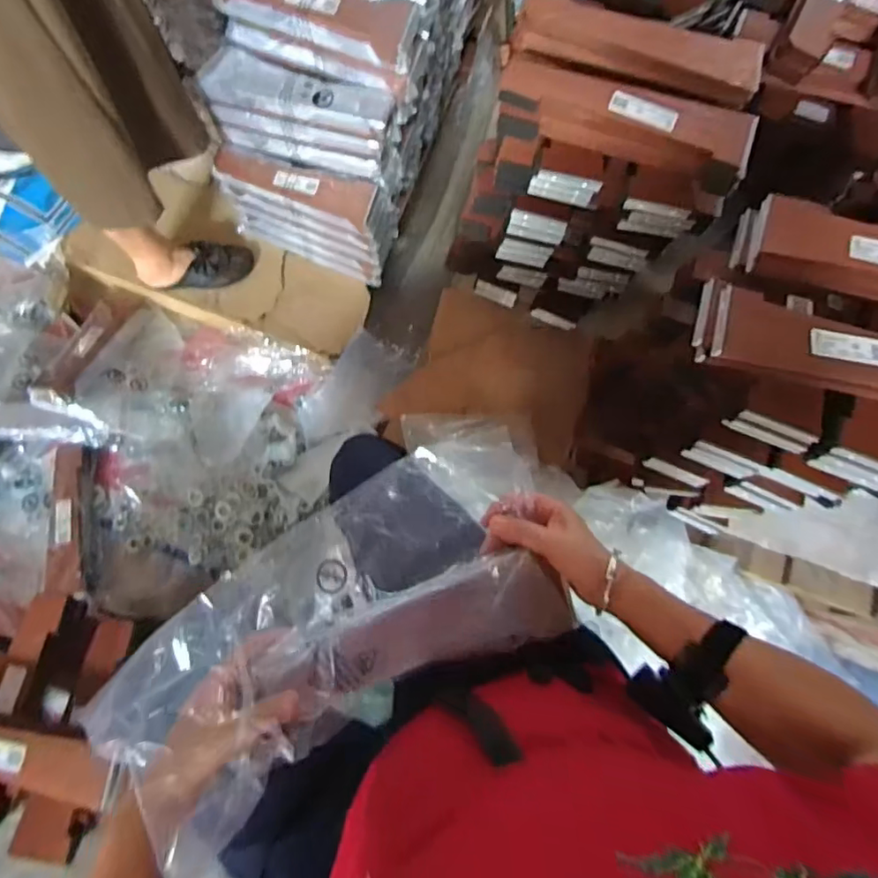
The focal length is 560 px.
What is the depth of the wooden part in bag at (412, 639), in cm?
49.1
